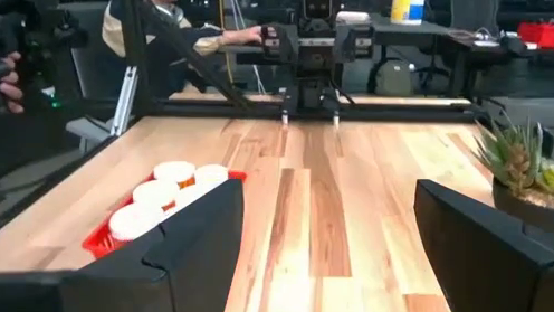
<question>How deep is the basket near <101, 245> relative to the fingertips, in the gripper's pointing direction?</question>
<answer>About 19.1 centimeters</answer>
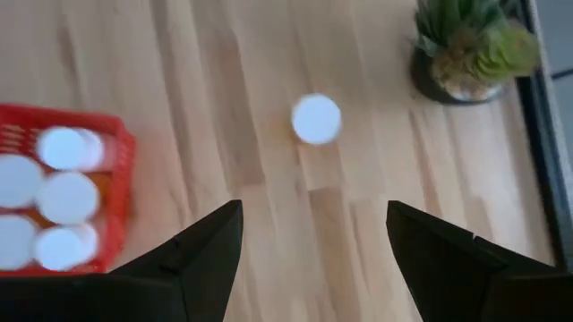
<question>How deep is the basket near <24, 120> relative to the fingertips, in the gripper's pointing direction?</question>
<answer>About 17.2 centimeters</answer>
